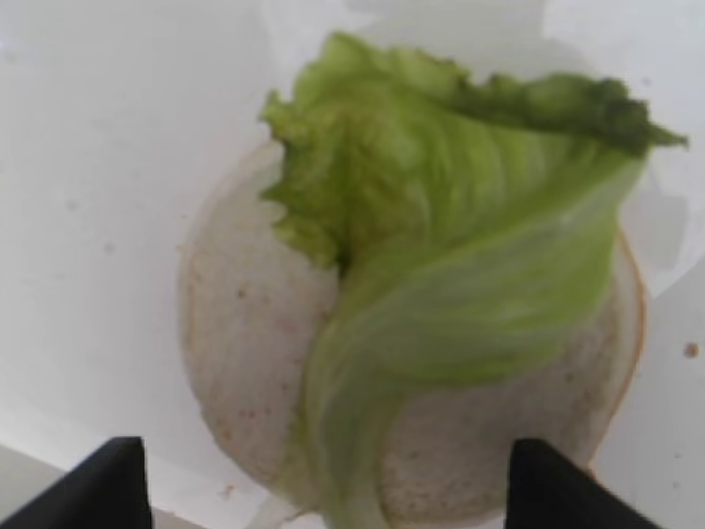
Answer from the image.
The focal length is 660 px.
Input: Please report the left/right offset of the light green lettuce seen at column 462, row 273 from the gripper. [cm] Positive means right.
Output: 2.0
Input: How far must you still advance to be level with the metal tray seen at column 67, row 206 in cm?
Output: 4.8
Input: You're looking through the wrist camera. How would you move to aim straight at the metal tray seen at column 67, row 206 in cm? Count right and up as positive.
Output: [-5.8, 4.1]
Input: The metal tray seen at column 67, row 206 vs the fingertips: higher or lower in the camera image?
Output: higher
